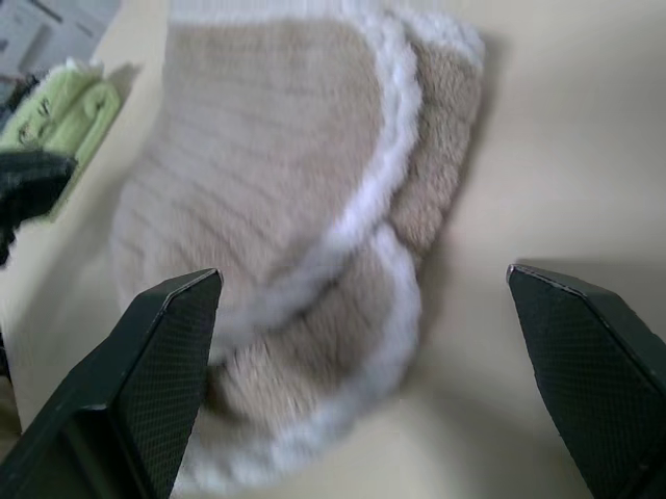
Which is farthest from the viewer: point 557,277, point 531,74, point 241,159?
point 241,159

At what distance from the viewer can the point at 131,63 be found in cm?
39.6

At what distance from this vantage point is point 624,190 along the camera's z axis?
3.48 inches

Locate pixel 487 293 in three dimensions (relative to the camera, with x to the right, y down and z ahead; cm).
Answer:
(3.9, 1.1, 9.8)

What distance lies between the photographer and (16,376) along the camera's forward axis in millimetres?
312

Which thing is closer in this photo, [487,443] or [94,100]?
[487,443]

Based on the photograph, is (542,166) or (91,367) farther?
(542,166)

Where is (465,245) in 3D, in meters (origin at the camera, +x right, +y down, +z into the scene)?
(0.035, -0.001, 0.104)

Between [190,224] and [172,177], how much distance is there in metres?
0.04

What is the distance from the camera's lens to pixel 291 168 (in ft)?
0.42

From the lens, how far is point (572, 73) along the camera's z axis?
103 millimetres

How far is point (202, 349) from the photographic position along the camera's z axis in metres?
0.09

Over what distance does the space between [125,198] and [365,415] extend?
0.607ft

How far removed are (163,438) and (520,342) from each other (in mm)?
75

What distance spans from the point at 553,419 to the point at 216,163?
0.14 meters

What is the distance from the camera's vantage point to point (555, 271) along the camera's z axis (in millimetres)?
92

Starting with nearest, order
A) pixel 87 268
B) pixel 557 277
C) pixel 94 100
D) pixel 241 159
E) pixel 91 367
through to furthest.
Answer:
pixel 91 367 → pixel 557 277 → pixel 241 159 → pixel 87 268 → pixel 94 100

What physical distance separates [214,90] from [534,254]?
15.4 centimetres

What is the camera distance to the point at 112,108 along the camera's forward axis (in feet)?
1.26

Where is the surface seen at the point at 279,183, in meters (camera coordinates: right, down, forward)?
(-0.015, -0.020, 0.128)

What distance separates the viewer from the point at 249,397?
0.347 feet

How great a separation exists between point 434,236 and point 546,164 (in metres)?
0.03
